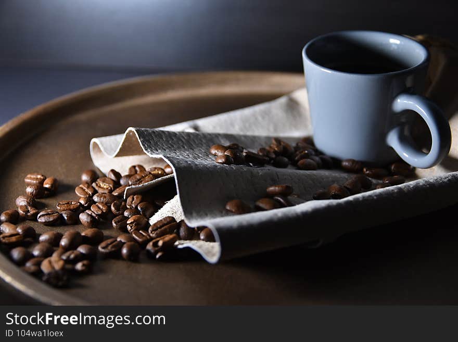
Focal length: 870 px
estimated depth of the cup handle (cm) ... 41.0
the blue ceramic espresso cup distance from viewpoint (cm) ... 42.4
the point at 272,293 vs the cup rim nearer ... point at 272,293
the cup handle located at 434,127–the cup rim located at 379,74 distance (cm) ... 3.6
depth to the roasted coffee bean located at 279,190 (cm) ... 39.1
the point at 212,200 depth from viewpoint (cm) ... 38.4
